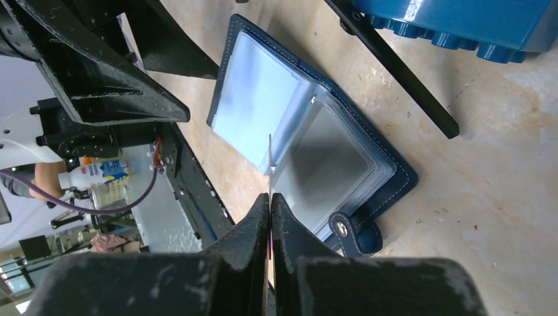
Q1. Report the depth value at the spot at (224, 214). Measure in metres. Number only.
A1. 0.345

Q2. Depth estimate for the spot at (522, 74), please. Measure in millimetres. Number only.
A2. 103

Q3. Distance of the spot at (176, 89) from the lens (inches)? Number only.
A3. 15.6

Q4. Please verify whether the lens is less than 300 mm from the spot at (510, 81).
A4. Yes

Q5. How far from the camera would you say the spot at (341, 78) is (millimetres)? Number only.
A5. 168

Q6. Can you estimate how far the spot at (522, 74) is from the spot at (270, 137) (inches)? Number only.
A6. 5.3

